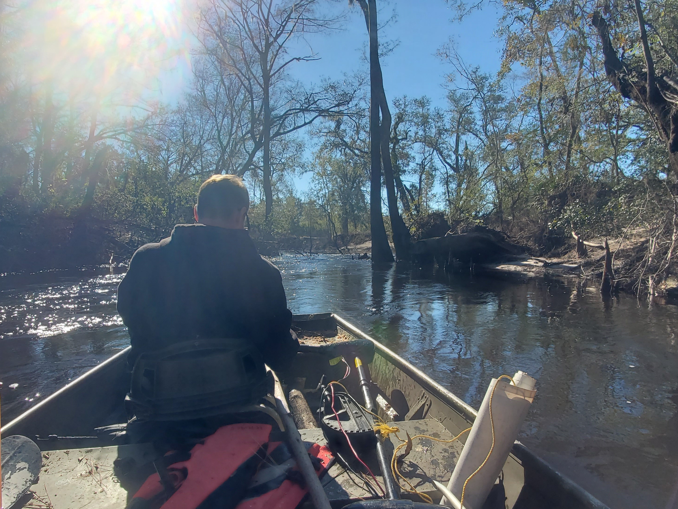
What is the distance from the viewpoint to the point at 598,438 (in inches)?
164

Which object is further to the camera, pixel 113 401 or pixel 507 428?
pixel 113 401

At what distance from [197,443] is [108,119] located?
2575 centimetres

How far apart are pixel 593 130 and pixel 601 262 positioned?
12.3 ft

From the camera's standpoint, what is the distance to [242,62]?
27.6 meters

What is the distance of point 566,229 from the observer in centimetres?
1779

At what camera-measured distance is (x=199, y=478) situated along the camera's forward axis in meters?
1.60

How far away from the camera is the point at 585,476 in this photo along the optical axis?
3.52 metres

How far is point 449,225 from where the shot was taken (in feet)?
77.6

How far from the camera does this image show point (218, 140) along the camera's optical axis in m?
31.3

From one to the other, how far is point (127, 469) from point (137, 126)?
24729 mm

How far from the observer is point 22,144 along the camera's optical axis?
21904 mm

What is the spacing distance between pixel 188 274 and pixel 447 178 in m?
34.5

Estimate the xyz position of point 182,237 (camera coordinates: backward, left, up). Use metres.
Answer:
(-2.09, 0.71, 0.08)

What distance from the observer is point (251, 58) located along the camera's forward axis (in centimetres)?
2744

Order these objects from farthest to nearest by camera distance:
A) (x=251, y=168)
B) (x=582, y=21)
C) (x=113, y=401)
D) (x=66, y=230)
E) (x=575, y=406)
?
(x=251, y=168) → (x=66, y=230) → (x=582, y=21) → (x=575, y=406) → (x=113, y=401)

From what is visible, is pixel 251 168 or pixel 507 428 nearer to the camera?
pixel 507 428

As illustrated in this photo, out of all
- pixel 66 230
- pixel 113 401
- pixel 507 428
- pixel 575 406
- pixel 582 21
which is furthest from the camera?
pixel 66 230

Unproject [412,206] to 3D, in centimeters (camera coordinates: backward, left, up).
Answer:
(-2655, -406, 270)

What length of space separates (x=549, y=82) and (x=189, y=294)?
15.2 metres

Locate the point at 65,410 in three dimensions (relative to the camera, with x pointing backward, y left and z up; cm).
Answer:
(-324, 193, -110)

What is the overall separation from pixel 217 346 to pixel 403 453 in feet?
3.79

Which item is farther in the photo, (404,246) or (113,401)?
(404,246)
